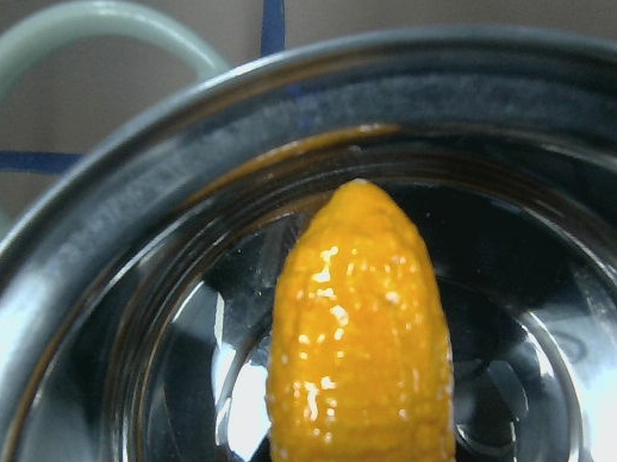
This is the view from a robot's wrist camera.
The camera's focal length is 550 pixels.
<question>What depth does the camera see the spot at pixel (175, 129) at?</question>
<answer>5.2 inches</answer>
<question>What depth does the camera see the spot at pixel (371, 212) at?</question>
<answer>5.1 inches</answer>
<question>What depth does the camera see the spot at pixel (456, 404) at?</question>
<answer>8.8 inches</answer>
<question>What depth does the camera see the spot at pixel (385, 453) at?</question>
<answer>4.5 inches</answer>
